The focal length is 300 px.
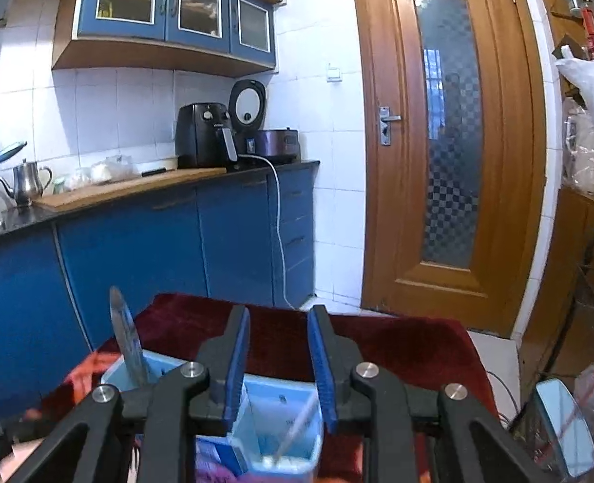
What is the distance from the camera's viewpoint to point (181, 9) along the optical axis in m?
0.870

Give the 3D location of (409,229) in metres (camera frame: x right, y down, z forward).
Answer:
(0.537, -0.054, 1.361)

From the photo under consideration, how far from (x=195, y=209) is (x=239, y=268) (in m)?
0.333

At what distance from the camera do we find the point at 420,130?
1.194 metres

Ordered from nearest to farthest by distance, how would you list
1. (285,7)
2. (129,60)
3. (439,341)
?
(439,341) < (129,60) < (285,7)

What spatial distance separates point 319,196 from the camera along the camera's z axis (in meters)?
1.586

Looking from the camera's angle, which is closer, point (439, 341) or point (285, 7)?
point (439, 341)

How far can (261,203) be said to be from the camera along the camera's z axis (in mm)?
1220

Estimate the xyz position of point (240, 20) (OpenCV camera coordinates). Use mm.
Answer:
(-257, -1083, 1153)

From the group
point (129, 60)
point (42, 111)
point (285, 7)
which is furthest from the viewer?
point (285, 7)

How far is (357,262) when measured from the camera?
158.3 centimetres

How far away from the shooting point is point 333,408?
71mm

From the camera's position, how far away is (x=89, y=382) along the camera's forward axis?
31.9 centimetres

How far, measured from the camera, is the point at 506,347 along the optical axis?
115.4cm

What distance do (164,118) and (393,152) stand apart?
1.101 meters

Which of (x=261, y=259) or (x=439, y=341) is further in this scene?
(x=261, y=259)

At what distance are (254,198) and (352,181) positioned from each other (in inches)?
21.72

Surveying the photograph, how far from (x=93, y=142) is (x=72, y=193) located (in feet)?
1.406

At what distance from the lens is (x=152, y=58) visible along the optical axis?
3.257ft

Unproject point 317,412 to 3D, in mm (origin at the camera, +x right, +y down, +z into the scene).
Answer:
(19, 140, 216)

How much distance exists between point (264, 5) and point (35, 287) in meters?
1.670

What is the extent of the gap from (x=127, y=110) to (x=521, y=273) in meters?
1.946

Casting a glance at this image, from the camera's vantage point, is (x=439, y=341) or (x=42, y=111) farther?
(x=42, y=111)
